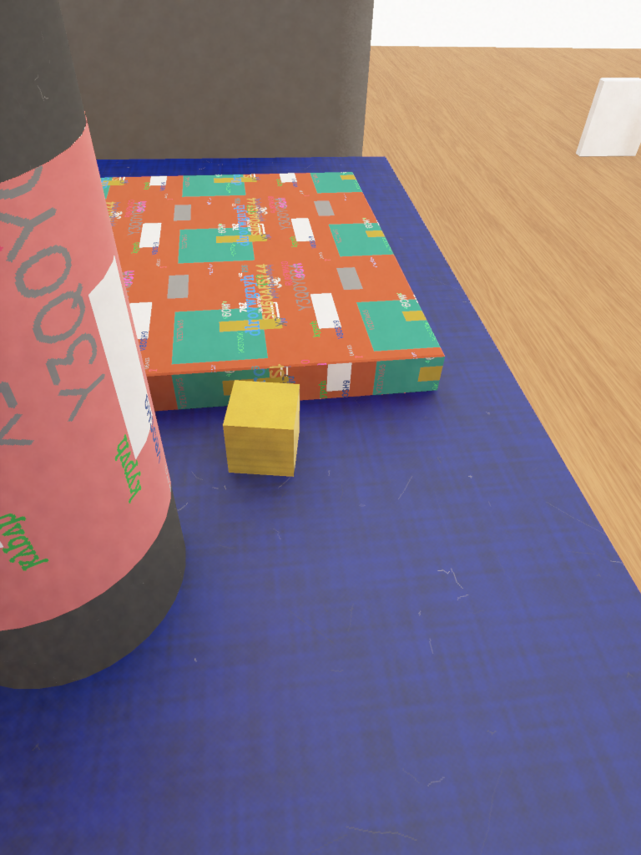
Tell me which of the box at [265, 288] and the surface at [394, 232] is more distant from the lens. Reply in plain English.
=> As for the box at [265, 288] and the surface at [394, 232], the farther away is the surface at [394, 232].
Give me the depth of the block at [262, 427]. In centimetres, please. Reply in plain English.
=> In this image, the depth of the block at [262, 427] is roughly 23.4 cm.
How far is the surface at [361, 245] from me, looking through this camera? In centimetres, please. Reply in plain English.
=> The distance from the camera to the surface at [361, 245] is 36.6 cm.
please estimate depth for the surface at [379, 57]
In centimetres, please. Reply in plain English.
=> Relative to the camera, the surface at [379, 57] sits at a depth of 379.9 cm.
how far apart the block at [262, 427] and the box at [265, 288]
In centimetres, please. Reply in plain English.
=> The distance from the block at [262, 427] to the box at [265, 288] is 12.0 cm.
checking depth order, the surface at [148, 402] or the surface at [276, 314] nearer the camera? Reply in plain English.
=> When the surface at [148, 402] and the surface at [276, 314] are compared by distance to the camera, the closer is the surface at [148, 402].
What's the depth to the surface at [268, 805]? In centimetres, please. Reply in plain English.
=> In this image, the depth of the surface at [268, 805] is roughly 16.4 cm.
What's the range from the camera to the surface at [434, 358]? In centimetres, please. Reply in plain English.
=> In camera coordinates, the surface at [434, 358] has a depth of 28.4 cm.
